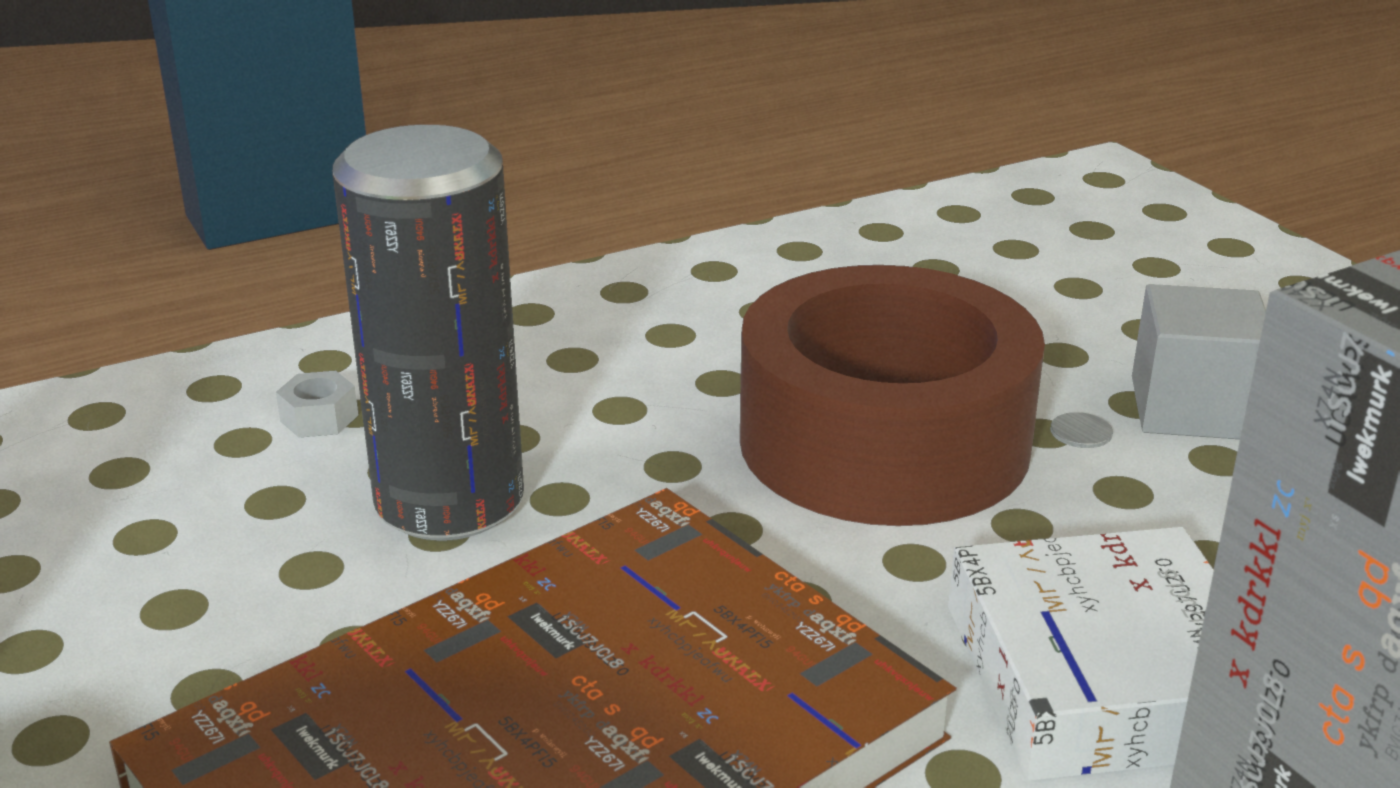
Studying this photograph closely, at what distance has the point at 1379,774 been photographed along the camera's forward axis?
1.184 ft

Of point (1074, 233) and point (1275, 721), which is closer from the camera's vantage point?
point (1275, 721)

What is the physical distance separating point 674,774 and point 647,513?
122 millimetres

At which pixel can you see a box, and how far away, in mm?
(1085, 644), 471 mm

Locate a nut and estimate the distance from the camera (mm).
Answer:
[317,404], 610 mm

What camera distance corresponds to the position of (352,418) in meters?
0.625

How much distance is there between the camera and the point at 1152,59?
129.49 inches

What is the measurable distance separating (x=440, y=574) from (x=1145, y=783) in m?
0.234

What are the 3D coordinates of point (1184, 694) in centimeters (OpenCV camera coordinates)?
(13.5, 8.4, 45.3)

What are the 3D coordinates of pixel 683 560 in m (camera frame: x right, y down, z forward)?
(-0.005, 0.053, 0.516)

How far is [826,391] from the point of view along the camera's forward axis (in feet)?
1.807

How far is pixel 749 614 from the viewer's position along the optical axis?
492mm

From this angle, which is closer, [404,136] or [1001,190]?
[404,136]

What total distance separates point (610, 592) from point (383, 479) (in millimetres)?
98

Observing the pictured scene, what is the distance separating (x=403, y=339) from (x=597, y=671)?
125mm

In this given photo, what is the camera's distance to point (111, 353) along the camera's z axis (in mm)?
2230

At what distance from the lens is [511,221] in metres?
2.606

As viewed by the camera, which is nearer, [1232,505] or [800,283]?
[1232,505]

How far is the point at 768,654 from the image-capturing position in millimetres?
476
